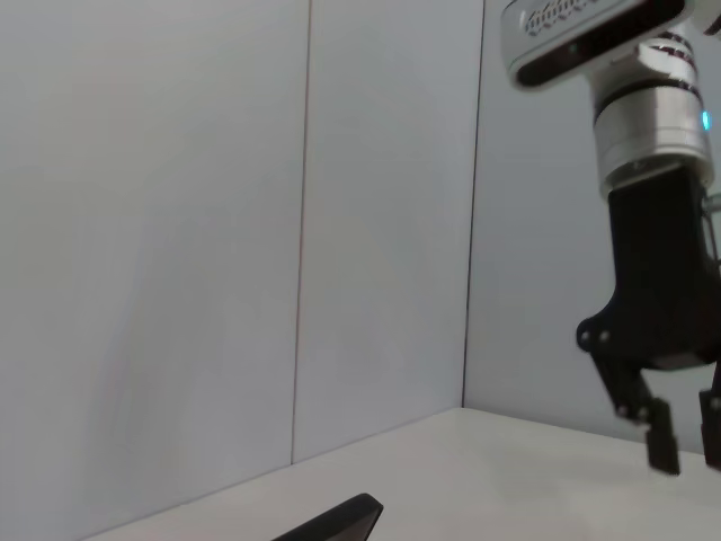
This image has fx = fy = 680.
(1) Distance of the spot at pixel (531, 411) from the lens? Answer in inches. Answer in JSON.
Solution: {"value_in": 39.1}
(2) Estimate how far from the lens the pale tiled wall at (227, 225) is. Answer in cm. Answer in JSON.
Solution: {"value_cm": 62.3}
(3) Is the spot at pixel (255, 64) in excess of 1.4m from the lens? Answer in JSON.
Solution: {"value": false}
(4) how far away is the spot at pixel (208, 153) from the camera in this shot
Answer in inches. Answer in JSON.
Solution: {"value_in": 23.5}
